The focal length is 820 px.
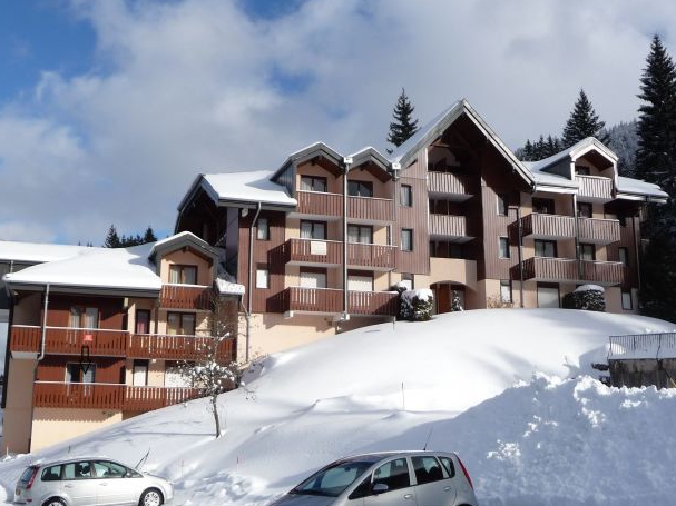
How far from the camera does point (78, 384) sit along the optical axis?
122ft

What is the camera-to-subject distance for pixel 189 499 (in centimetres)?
2031

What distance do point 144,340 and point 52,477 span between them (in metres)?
19.5

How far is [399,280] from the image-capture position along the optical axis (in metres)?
45.7

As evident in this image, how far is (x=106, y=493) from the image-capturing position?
775 inches

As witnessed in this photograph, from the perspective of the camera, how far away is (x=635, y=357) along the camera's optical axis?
29.8 metres

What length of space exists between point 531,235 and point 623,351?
18058mm

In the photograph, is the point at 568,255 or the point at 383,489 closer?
the point at 383,489

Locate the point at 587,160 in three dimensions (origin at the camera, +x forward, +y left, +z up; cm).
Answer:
(5158, -1548, 574)

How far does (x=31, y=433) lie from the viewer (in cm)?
3696

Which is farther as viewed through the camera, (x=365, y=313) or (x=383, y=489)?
(x=365, y=313)

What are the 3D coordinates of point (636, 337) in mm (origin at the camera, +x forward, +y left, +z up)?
(30839, -11014, -3123)

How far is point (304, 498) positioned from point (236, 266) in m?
30.3

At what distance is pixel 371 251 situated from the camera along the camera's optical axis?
1739 inches

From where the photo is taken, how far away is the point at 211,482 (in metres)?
21.8

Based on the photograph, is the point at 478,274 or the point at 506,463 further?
the point at 478,274

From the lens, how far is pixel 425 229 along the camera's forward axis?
1835 inches

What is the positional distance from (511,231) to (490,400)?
29.9 meters

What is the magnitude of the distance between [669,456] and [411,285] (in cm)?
3079

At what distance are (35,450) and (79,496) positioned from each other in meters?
18.8

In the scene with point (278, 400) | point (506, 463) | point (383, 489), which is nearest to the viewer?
point (383, 489)

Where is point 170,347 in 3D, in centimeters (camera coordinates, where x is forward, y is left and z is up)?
(3884, 793, -449)

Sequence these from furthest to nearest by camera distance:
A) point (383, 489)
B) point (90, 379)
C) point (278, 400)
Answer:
point (90, 379), point (278, 400), point (383, 489)
